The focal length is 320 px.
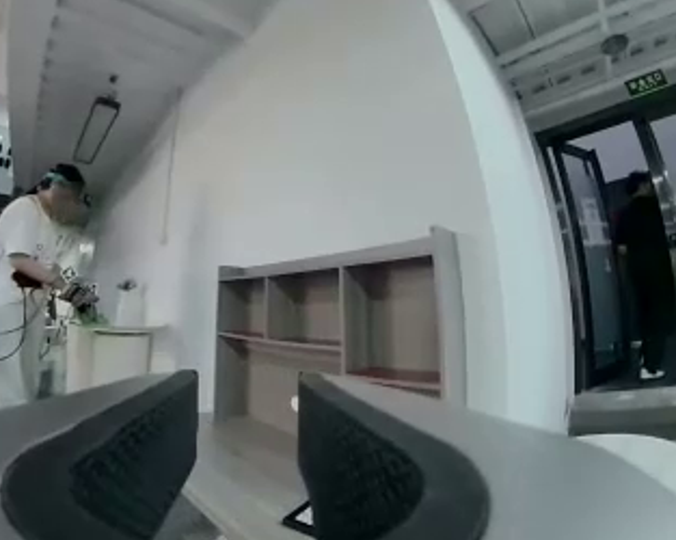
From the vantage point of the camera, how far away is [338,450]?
0.099m

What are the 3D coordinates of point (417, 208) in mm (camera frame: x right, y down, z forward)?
(220, -162, 894)

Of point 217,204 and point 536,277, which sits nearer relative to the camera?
point 536,277

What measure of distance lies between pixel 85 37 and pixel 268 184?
1.828 metres

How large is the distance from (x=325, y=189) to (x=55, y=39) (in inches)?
88.89

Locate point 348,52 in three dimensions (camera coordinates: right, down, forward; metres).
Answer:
(0.078, -0.801, 1.076)

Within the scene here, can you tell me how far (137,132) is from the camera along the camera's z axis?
266.3 centimetres

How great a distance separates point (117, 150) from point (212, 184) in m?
2.282

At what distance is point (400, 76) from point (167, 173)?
6.321 ft

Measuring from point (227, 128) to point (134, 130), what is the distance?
182.7 cm

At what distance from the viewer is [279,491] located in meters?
0.715

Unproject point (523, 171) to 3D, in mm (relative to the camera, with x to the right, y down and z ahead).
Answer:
(861, -410, 1422)

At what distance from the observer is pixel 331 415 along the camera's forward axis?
101 millimetres

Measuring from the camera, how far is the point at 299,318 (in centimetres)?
113.8

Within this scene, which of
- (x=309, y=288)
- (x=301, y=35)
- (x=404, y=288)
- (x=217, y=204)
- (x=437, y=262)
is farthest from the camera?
(x=217, y=204)

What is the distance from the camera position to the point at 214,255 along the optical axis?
1.548 meters

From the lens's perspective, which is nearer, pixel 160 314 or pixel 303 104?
pixel 303 104

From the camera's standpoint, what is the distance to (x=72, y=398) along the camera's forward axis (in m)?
0.070

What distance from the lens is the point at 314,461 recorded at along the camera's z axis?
0.111 m

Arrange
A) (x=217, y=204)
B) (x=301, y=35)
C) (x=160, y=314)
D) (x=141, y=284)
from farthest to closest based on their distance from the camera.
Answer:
(x=141, y=284) > (x=160, y=314) > (x=217, y=204) > (x=301, y=35)

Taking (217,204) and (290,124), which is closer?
(290,124)

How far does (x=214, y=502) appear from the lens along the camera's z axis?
0.624 metres

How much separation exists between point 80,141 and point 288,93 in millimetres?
2159
